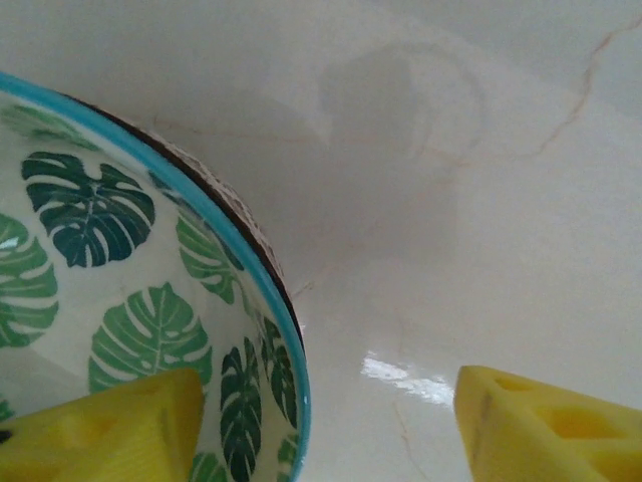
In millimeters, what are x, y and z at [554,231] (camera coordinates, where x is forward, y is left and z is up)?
(129, -77, 3)

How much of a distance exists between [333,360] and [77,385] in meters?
0.088

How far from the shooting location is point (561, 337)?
0.142 meters

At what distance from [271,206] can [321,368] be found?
6.8cm

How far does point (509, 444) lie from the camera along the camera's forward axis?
6.8 centimetres

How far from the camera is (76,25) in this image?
12.2 cm

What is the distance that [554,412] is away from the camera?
70 millimetres

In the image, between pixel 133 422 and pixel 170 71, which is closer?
pixel 133 422

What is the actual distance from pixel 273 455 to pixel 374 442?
0.097 meters

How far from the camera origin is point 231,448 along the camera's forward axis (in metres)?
0.101

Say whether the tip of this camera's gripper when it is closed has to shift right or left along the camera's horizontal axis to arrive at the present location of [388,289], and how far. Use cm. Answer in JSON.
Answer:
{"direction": "right", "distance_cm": 2.3}

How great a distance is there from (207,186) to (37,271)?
0.270ft

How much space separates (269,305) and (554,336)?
0.124m

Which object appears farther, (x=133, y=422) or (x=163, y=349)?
(x=163, y=349)

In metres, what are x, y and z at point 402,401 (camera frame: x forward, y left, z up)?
(0.158, -0.033, -0.065)

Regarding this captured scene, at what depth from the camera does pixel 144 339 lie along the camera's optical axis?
12.2cm

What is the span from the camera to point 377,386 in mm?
157

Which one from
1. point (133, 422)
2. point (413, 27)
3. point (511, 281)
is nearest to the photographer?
point (133, 422)

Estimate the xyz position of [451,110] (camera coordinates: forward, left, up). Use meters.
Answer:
(0.120, -0.040, 0.040)

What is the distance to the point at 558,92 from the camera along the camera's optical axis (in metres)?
0.115

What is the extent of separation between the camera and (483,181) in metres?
0.126

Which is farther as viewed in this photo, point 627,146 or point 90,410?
point 627,146

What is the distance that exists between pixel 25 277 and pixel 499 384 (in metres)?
0.129

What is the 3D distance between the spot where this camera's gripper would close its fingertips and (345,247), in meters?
0.056

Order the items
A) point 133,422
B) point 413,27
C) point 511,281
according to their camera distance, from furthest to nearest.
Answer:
point 511,281, point 413,27, point 133,422

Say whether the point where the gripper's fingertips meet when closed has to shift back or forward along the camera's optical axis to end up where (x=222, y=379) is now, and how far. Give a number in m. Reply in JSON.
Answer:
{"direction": "forward", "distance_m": 0.020}

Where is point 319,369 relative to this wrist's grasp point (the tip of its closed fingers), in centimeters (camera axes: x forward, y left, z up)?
(6.3, 0.2, -1.6)
